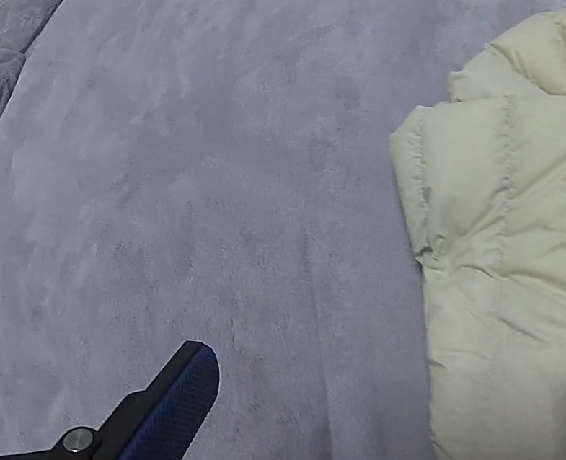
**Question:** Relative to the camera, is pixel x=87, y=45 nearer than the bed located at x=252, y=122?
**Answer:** No.

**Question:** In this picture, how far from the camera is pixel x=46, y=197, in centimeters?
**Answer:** ~34.8 centimeters.

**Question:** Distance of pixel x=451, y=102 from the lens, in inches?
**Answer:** ~7.3 inches.

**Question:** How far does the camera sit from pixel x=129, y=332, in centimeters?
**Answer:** ~24.7 centimeters.

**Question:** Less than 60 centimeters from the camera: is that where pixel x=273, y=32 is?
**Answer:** Yes.

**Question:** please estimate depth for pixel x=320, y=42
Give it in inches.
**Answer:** ~11.2 inches.

